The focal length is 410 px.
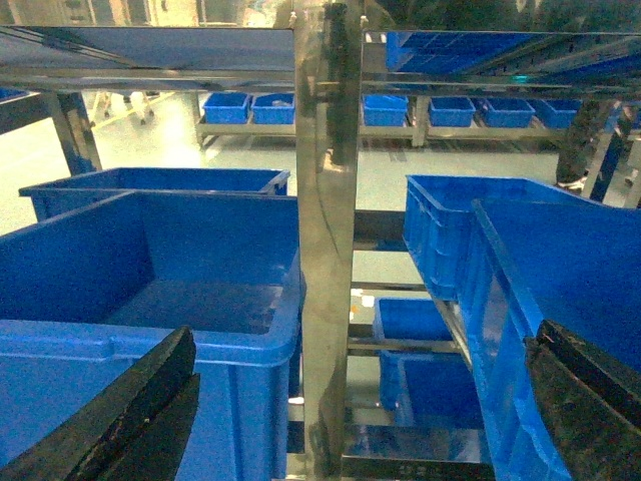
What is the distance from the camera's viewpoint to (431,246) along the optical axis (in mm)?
747

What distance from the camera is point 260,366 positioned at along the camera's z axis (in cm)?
26.9

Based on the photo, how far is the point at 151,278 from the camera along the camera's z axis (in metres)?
0.761

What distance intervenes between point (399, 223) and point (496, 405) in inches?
28.57

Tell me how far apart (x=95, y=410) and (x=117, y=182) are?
3.682 ft

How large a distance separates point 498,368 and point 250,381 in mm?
260

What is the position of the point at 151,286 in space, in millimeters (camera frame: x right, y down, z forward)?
(-329, 68, 743)

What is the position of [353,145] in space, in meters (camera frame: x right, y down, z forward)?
(0.013, -0.062, 0.244)

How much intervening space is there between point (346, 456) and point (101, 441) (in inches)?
15.48

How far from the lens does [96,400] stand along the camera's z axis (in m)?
0.076

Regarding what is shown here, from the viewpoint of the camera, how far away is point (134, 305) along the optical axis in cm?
68.1

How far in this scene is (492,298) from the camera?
1.553ft

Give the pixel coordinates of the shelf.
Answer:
(327, 252)

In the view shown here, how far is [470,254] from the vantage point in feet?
1.999

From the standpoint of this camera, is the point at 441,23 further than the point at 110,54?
No

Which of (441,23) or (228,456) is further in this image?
(228,456)

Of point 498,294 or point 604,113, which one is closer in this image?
point 498,294

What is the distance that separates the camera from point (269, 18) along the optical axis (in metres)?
0.211
